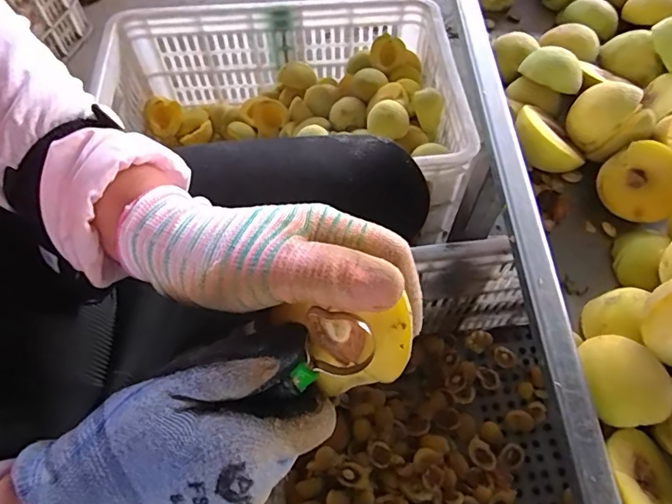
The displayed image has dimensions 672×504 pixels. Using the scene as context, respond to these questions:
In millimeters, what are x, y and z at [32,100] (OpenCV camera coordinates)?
(-160, -80, 259)

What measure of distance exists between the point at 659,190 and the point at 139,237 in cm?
39.6

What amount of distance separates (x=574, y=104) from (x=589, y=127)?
0.029 metres

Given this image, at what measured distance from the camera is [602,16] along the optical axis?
1.703ft

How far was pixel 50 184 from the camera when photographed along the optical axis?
24.4cm

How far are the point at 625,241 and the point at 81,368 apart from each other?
42.3 centimetres

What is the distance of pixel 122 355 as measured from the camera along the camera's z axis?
350 mm

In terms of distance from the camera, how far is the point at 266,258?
0.211 metres

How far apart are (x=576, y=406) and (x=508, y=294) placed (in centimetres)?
37.9

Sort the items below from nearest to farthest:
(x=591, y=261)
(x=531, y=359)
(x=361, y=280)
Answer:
(x=361, y=280) < (x=591, y=261) < (x=531, y=359)

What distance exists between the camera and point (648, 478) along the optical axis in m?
0.292

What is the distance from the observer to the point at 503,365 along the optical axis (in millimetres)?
738

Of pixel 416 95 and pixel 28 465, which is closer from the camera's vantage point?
pixel 28 465

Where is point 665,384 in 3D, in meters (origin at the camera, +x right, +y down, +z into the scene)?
(0.204, 0.081, 0.293)

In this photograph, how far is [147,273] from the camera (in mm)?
246

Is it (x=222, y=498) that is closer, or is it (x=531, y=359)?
(x=222, y=498)

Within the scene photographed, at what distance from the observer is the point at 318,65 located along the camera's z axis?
0.875 metres

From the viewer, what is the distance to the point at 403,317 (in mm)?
212

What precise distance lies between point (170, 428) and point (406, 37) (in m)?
0.791

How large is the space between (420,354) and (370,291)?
1.896 ft

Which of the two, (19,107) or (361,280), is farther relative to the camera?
(19,107)

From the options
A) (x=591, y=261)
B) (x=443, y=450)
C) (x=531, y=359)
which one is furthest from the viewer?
(x=531, y=359)

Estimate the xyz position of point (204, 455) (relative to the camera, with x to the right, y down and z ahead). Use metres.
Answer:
(-0.053, 0.082, 0.196)
